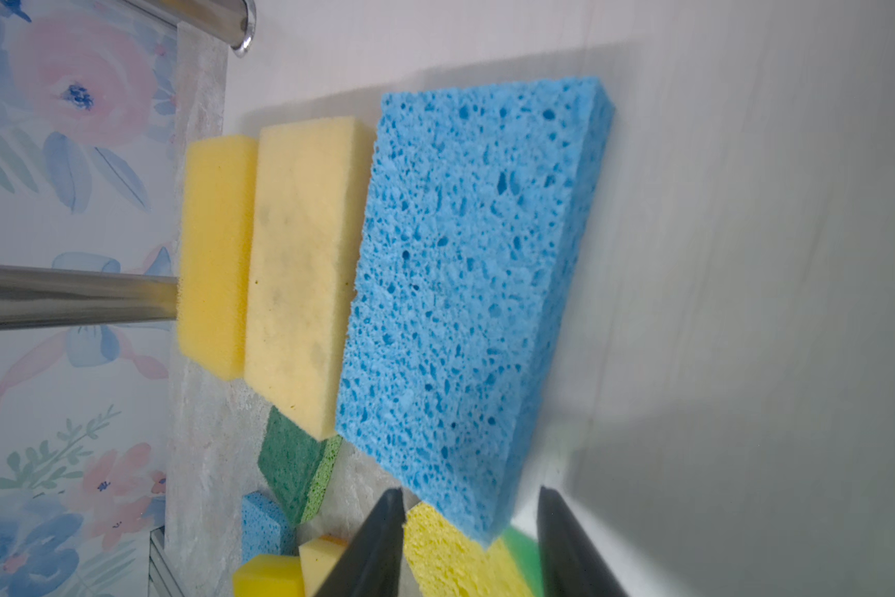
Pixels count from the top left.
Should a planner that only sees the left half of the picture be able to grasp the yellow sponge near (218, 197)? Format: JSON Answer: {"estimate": "yes"}
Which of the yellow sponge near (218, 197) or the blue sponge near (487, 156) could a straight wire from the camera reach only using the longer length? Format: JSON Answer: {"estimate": "the yellow sponge"}
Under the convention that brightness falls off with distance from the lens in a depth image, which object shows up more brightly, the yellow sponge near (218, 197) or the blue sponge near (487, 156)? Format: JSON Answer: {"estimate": "the blue sponge"}
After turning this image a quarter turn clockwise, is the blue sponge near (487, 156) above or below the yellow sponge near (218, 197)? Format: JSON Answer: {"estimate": "below"}
